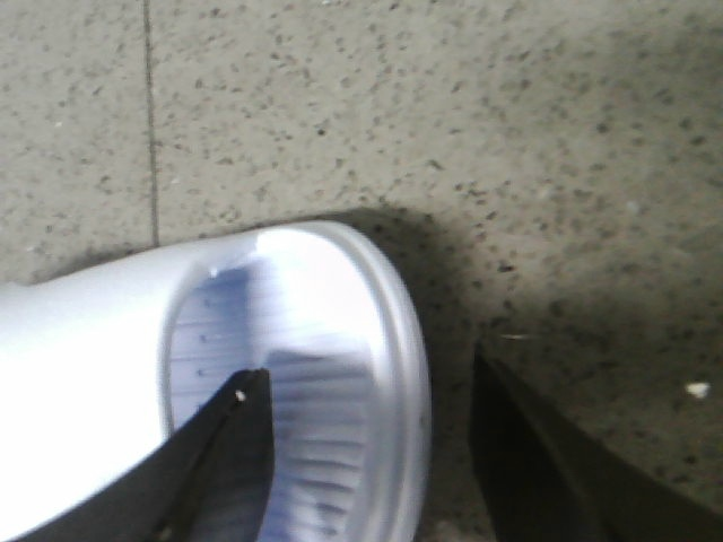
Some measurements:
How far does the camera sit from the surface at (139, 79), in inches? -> ~7.1 inches
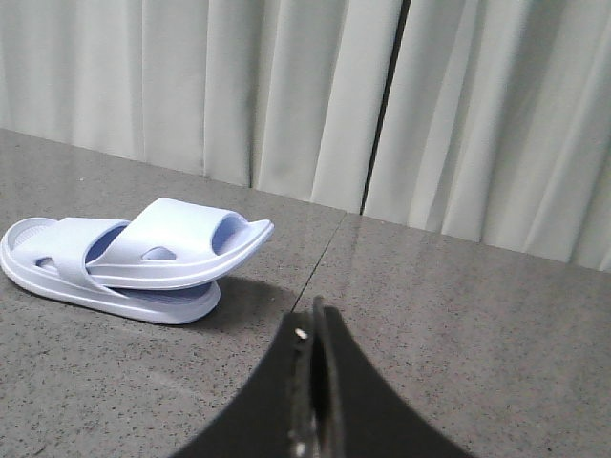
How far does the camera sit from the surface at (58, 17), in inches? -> ~32.1 inches
